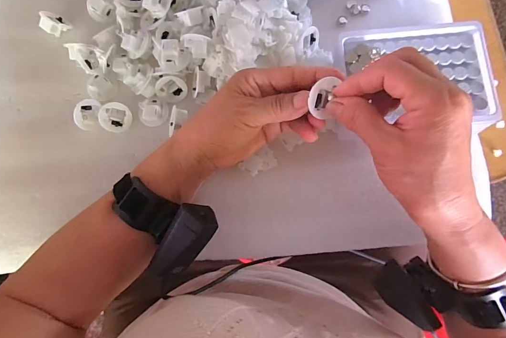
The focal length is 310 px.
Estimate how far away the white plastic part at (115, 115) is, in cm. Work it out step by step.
Edges: (97, 117), (132, 117)
Real size ~ 3.8 cm
Apparent size = 132 - 97 = 35 px
Depth = focal length * real size / apparent size = 310 * 3.8 / 35 = 33.7 cm
